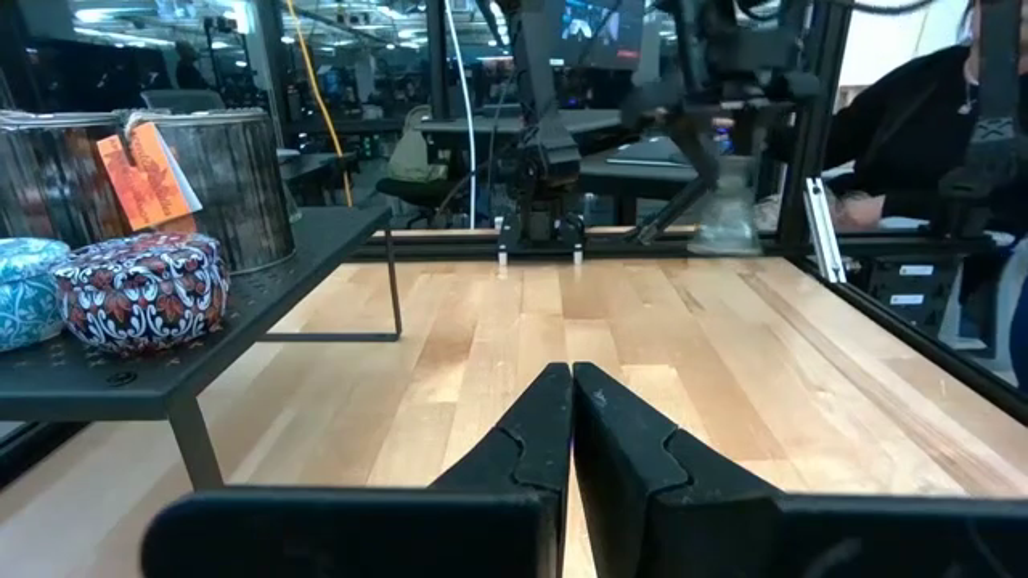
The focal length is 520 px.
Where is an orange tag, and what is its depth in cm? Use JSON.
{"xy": [148, 185], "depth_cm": 26.7}
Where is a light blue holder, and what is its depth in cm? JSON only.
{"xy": [29, 318], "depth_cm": 22.7}
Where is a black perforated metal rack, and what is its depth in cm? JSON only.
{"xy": [66, 382], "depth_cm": 20.1}
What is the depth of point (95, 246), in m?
0.248
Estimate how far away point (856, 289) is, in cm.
63.5
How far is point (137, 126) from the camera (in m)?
0.261
